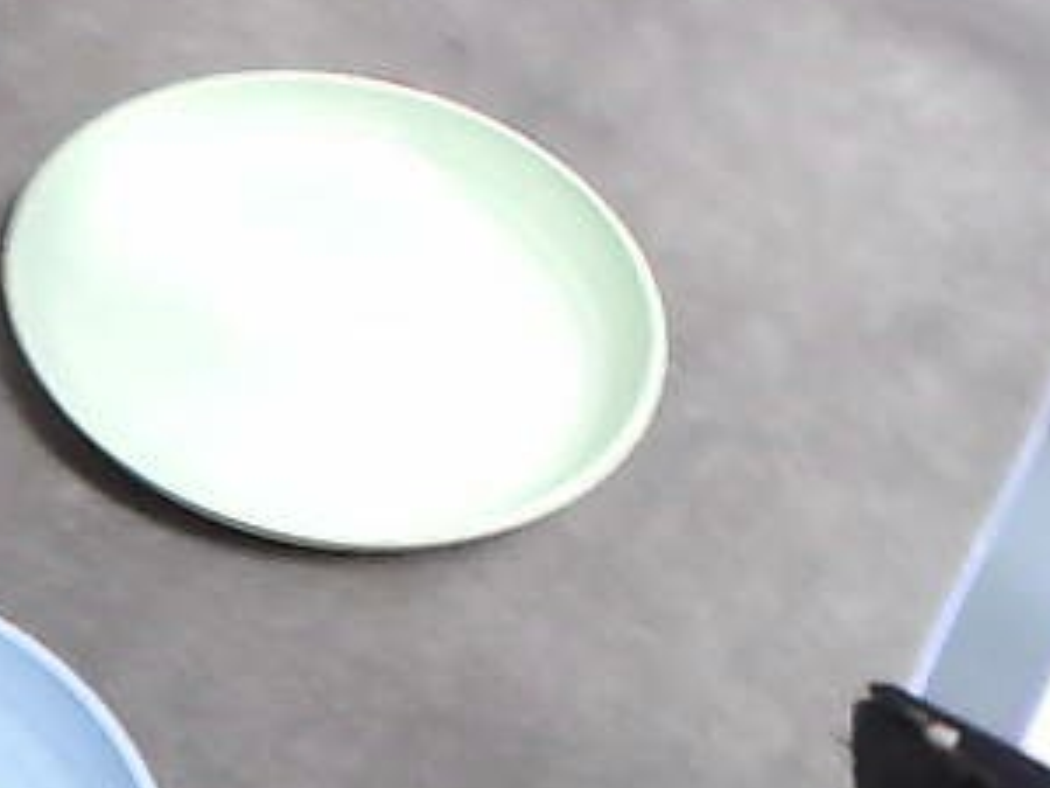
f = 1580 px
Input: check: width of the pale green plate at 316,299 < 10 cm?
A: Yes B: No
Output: B
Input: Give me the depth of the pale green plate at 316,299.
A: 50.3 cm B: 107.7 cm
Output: A
